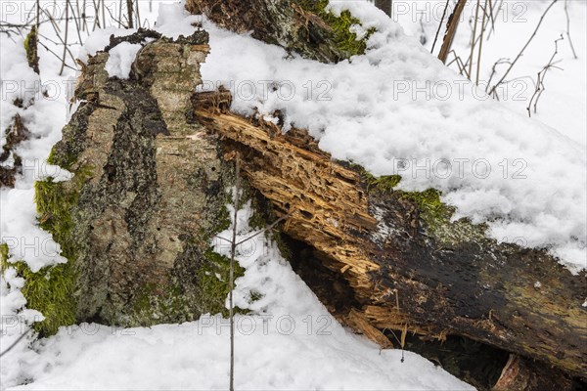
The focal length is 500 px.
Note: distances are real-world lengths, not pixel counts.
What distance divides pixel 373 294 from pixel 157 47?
1580 mm

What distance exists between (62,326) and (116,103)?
3.83 feet

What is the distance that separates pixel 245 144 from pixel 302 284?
804 mm

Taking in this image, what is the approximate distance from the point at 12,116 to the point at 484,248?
305 centimetres

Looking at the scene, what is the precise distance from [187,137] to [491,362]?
72.8 inches

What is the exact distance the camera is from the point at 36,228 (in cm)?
249

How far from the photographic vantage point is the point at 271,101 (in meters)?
2.38

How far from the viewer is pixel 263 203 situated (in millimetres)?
2635

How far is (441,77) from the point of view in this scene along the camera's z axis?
2352 mm

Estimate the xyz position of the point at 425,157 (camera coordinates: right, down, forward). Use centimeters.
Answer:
(56, -16, 213)

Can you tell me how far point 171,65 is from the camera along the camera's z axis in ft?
7.84

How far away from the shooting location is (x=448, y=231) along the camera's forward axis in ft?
6.86

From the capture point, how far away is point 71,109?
257cm

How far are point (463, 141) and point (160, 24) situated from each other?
1690 millimetres

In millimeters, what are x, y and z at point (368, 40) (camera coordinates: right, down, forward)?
(369, -764, 2465)

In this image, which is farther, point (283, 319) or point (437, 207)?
point (283, 319)

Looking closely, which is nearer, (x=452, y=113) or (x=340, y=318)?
(x=452, y=113)

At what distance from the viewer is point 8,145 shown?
3258 millimetres

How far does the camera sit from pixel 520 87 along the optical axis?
4.70 m

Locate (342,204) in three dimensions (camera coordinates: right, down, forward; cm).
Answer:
(23, 4, 229)

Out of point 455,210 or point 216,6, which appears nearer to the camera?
point 455,210
